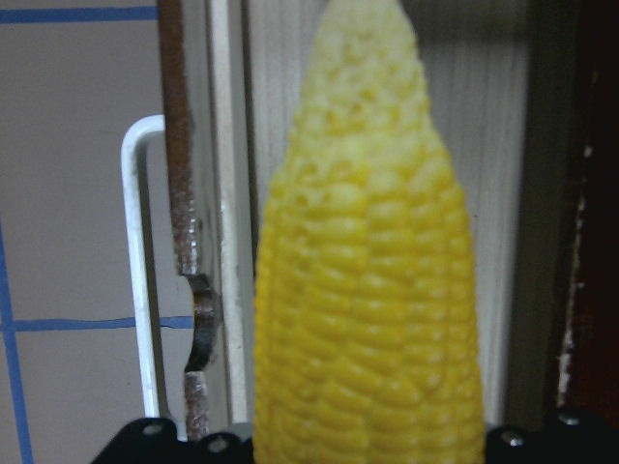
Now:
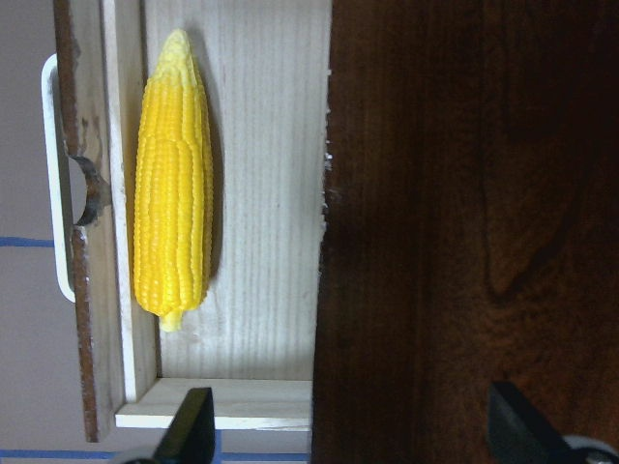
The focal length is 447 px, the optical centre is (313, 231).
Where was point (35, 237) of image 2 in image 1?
[77, 324]
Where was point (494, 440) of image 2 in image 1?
on the gripper
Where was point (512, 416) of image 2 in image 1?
on the gripper
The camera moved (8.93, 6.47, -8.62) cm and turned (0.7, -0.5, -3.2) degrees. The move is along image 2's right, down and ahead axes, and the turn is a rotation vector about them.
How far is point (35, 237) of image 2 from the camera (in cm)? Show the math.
In image 1: (77, 324)
Lens distortion: small
With the camera's turn undone = (77, 324) rotated by (-0.7, 0.5, 3.2) degrees = (76, 316)
Shift in y = 316 - 237 = 79 px
Pixels from centre = 316 - 231 = 85 px
Depth = (focal length × move down - pixels from centre × move ahead) / shift = (447 × 6.47 - 85 × (-8.62)) / 79 = (2892.09 - (-732.7)) / 79 = 3624.79 / 79 = 45.9 cm
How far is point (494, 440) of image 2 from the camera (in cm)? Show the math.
In image 1: it moves with the camera, so can't triangulate
Estimated depth ≈ 14.1 cm
